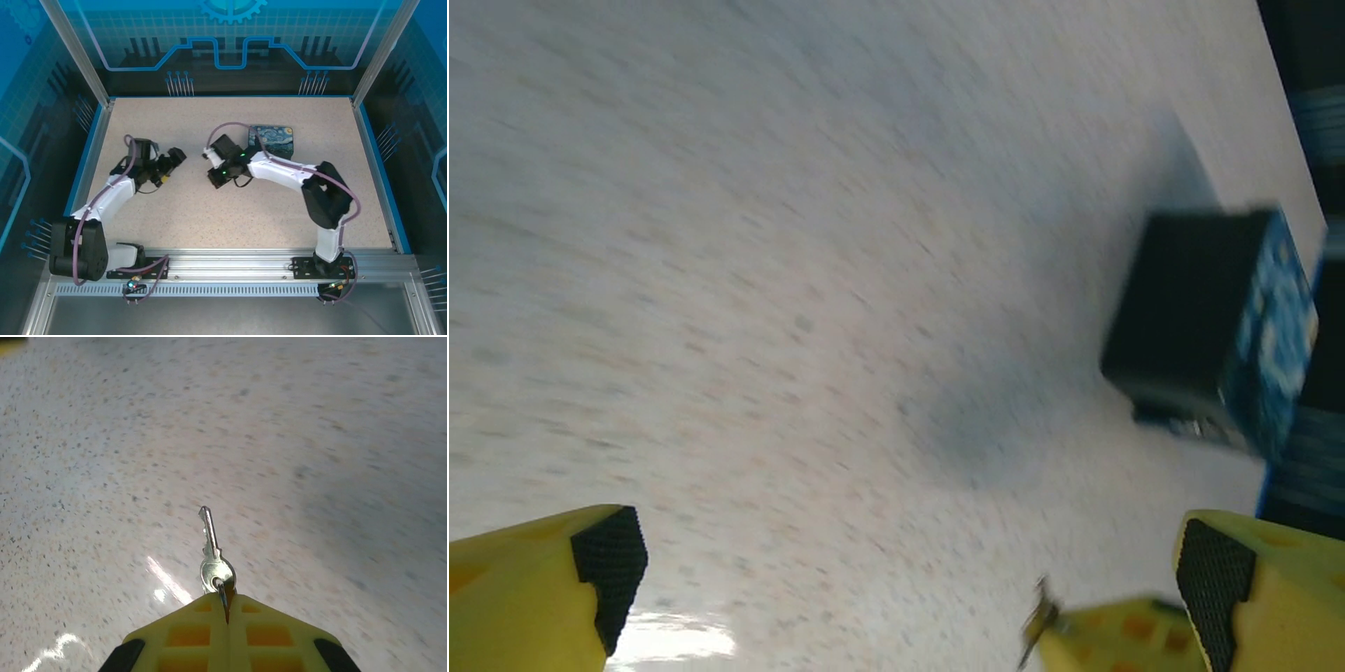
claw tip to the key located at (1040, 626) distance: 13 centimetres
